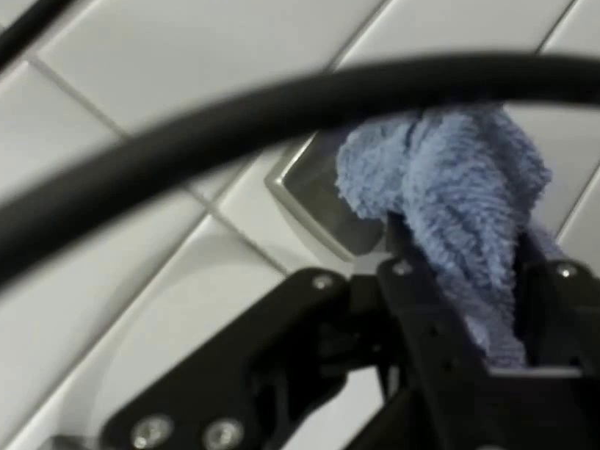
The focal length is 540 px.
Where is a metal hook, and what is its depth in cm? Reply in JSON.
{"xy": [327, 203], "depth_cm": 21.6}
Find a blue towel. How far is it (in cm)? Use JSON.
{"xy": [460, 186], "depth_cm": 14.2}
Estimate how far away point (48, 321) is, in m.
0.185
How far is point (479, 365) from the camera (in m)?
0.088
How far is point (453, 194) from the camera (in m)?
0.142
